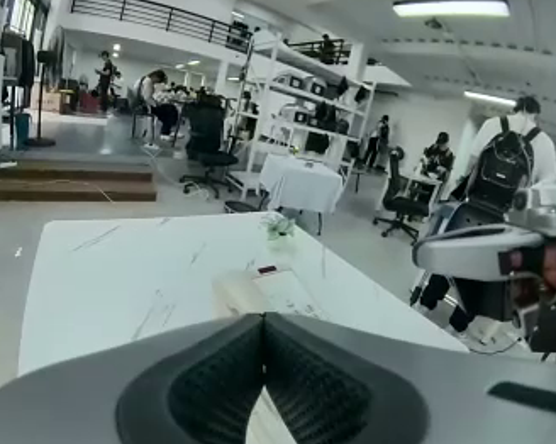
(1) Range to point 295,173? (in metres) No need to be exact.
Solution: 2.3 m
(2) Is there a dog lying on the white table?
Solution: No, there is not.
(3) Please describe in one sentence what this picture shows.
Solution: The picture shows a gripper's view over a white marble-patterned table in a spacious indoor workspace, with shelving, office chairs and several people in the background.
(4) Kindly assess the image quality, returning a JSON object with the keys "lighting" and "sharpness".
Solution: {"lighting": "bright indoor lighting", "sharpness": "somewhat soft, with blurry background details"}
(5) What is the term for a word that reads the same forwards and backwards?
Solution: A palindrome.
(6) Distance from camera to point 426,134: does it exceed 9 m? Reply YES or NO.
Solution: NO
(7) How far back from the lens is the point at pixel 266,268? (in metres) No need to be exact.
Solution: 0.5 m
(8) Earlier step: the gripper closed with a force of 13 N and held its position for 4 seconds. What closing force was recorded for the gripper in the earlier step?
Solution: The recorded closing force was 13 N.
